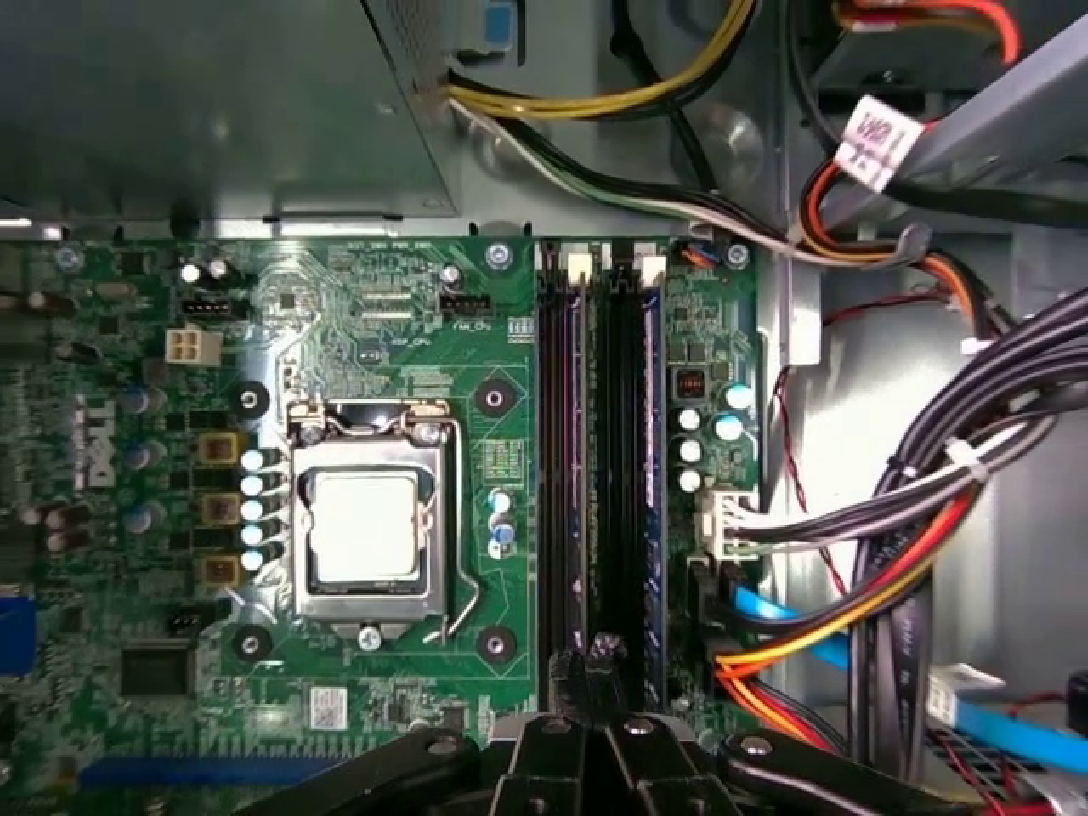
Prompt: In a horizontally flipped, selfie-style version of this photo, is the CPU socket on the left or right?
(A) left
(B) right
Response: (B) right

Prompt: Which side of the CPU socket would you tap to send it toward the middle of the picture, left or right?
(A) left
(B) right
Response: (A) left

